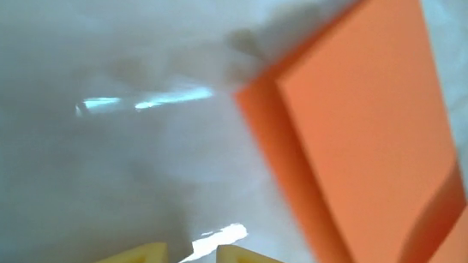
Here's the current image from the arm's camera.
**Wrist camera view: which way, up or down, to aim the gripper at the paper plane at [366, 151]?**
up

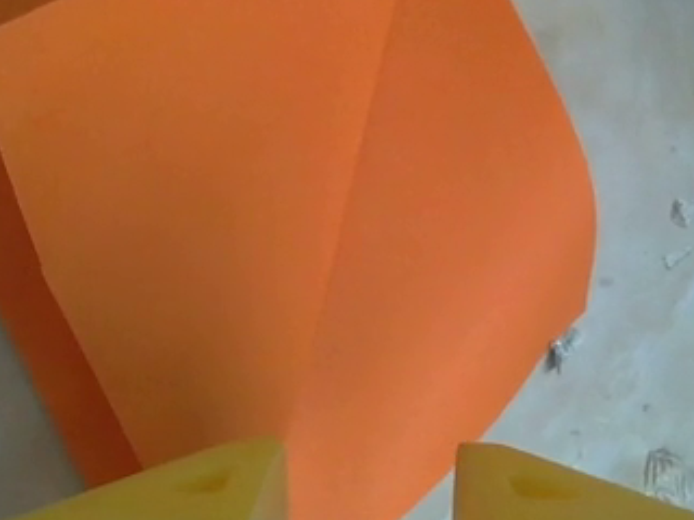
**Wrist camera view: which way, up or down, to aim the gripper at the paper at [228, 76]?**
up

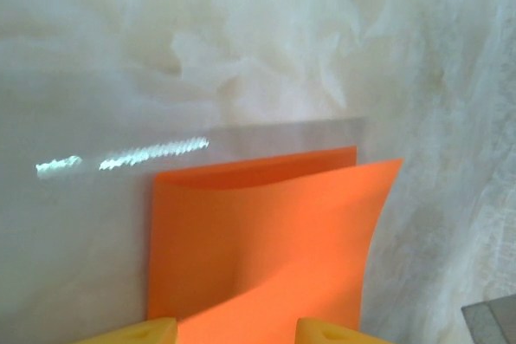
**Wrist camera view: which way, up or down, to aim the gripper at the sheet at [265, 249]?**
up

